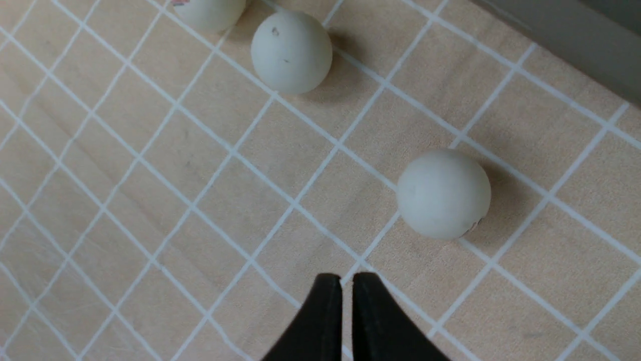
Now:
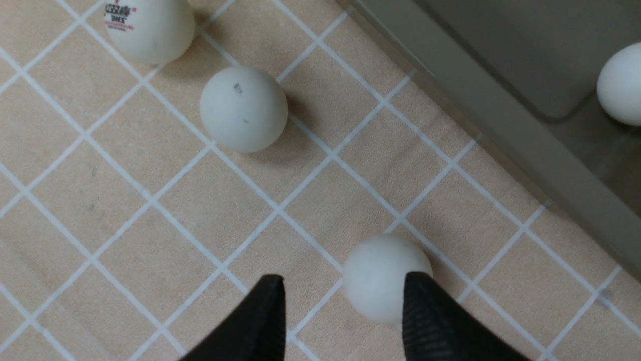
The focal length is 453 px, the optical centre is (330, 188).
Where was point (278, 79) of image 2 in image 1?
[326, 19]
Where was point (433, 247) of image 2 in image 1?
[500, 161]
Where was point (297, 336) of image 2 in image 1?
[366, 260]
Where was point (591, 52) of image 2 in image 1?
out of view
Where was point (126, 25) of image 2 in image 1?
[184, 0]
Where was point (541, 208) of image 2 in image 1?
[626, 101]
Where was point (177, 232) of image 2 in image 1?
[254, 176]
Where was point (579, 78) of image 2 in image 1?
out of view
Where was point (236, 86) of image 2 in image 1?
[274, 30]
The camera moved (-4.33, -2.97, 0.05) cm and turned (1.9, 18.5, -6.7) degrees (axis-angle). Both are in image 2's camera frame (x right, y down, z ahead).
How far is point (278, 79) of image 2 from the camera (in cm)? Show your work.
In image 1: (326, 19)
Lens distortion: small
Corrected for the turn = (326, 19) rotated by (-1.9, -18.5, 6.7) degrees = (196, 20)
Disparity in x = 196 − 278 = -82 px
Pixels from centre = 196 − 330 = -134 px
Depth = (focal length × move right − pixels from centre × move ahead) ÷ disparity = (453 × (-4.33) − (-134) × 0.05) ÷ (-82) = (-1961.49 − (-6.7)) ÷ (-82) = -1954.79 ÷ (-82) = 23.8 cm
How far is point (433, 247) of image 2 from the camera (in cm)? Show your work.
In image 1: (500, 161)
Lens distortion: small
Corrected for the turn = (500, 161) rotated by (-1.9, -18.5, 6.7) degrees = (348, 188)
Disparity in x = 348 − 433 = -85 px
Pixels from centre = 348 − 330 = 18 px
Depth = (focal length × move right − pixels from centre × move ahead) ÷ disparity = (453 × (-4.33) − 18 × 0.05) ÷ (-85) = (-1961.49 − 0.9) ÷ (-85) = -1962.39 ÷ (-85) = 23.1 cm
